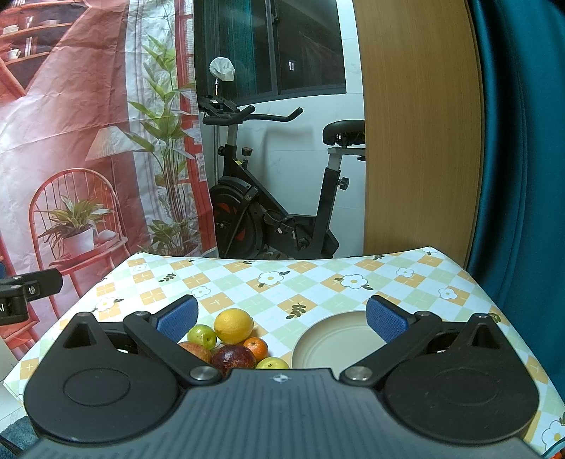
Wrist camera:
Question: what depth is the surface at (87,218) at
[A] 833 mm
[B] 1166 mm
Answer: A

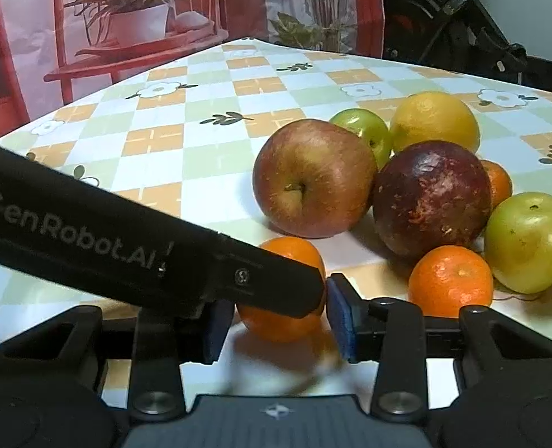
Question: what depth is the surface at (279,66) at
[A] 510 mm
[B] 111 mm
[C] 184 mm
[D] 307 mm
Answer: A

